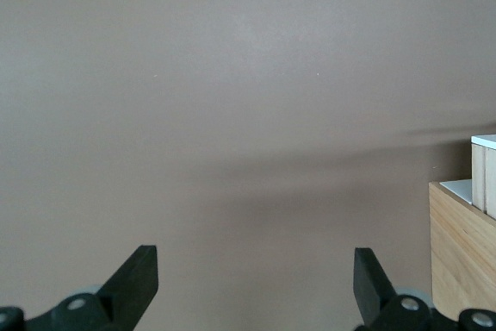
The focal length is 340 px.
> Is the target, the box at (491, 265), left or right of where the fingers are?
right
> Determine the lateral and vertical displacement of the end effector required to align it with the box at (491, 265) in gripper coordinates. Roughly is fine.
right 27 centimeters, down 13 centimeters
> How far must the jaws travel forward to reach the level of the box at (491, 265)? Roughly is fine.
24 centimeters
